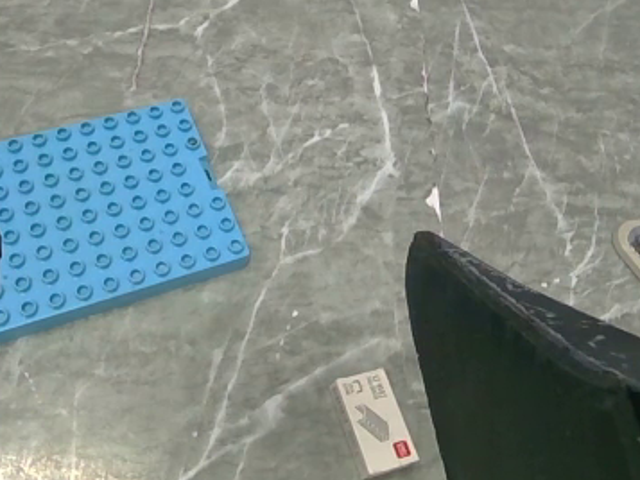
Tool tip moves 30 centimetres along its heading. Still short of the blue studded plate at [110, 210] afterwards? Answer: No.
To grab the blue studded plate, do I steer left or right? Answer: Left.
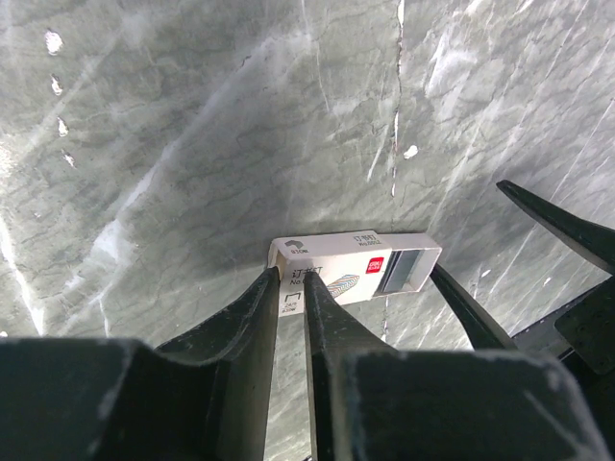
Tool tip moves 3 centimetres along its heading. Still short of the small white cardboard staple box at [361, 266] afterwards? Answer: No.
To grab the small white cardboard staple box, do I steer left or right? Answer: Right.
